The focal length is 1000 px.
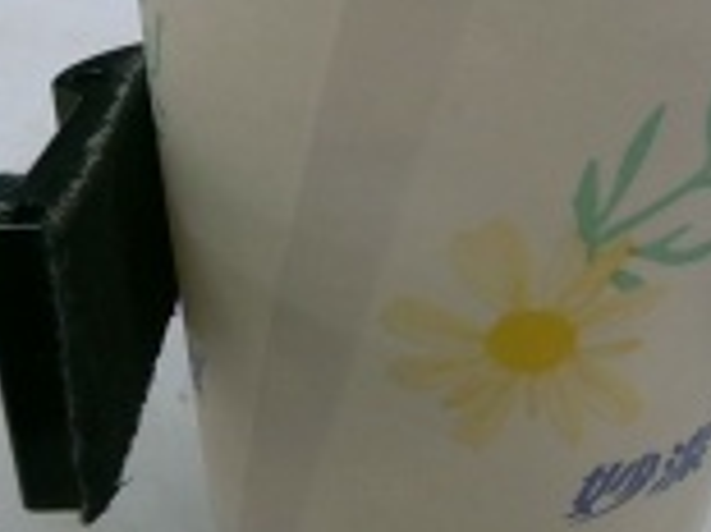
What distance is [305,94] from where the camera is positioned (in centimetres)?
6.6

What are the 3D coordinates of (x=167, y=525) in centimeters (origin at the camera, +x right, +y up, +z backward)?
(-2.6, -3.6, -14.4)

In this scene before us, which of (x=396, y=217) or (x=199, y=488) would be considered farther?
(x=199, y=488)

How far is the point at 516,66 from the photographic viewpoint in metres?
0.061

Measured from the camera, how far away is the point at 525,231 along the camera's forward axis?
2.64 inches

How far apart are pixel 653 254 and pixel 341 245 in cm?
2.2

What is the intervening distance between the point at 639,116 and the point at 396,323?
0.022 metres

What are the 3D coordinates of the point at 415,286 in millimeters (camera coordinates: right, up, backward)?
(4, -1, -70)

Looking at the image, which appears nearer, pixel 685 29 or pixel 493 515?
pixel 685 29

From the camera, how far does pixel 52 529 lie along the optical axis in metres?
0.145

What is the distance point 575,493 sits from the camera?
0.081 meters

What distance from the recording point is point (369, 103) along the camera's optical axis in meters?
0.064

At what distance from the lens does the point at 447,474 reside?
79 millimetres

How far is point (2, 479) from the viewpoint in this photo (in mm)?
148

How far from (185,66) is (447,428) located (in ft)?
0.110

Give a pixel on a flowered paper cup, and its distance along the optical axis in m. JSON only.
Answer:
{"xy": [488, 80], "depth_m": 0.062}

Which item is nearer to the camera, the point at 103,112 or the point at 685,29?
the point at 685,29
